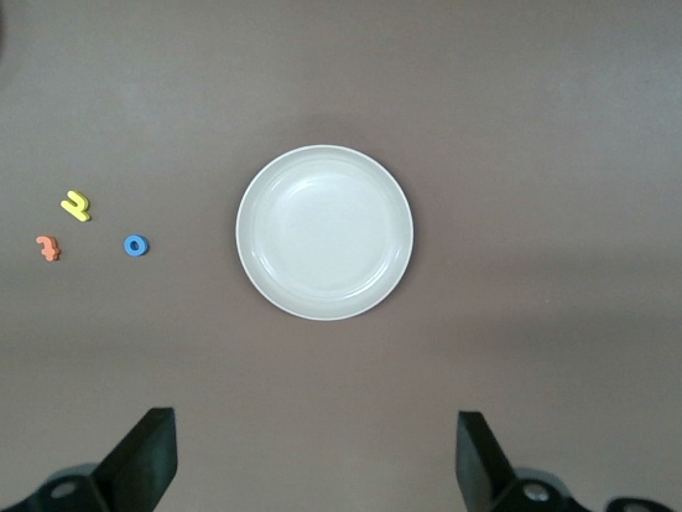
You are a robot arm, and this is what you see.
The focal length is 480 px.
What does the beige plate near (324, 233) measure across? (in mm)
200 mm
